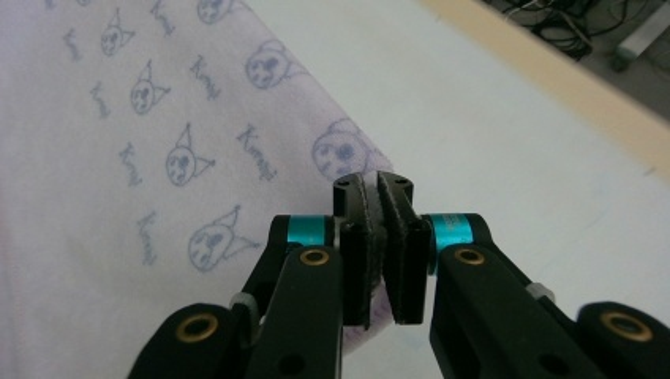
Does pixel (545, 248) or pixel (598, 51) sit farther from the camera? Pixel (598, 51)
In this photo, does pixel (593, 204) lie less than 50cm from the point the shot was taken from? Yes
I need to know which of pixel (530, 259) and pixel (500, 22) is farther from the camera. Pixel (500, 22)
What's the spatial distance between pixel (545, 248) and pixel (598, 51), in centimetres? About 137.3cm
Let me know the depth of pixel (564, 111). (in centimetres) About 25.3cm
Does pixel (519, 250) fall at a range of less than 10cm from the camera? No
